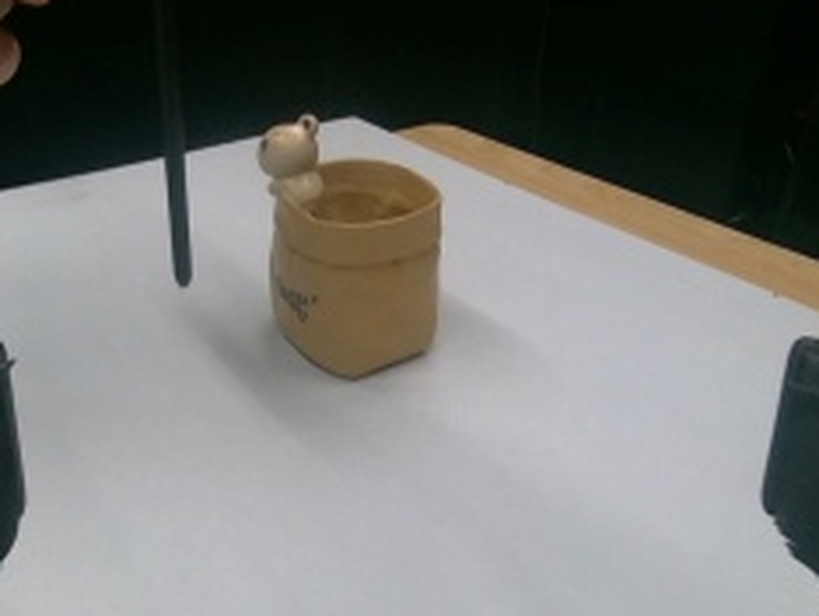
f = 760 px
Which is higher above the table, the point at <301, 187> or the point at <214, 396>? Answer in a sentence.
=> The point at <301, 187> is higher.
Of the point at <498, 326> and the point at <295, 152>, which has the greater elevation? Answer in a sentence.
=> The point at <295, 152> is higher.
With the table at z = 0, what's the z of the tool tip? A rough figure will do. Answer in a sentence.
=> The tips are 14 cm up.
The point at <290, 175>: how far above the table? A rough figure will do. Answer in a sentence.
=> Its height is 8 cm.
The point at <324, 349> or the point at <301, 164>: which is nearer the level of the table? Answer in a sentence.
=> It's the point at <324, 349>.
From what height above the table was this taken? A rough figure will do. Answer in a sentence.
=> The camera is at 20 cm.
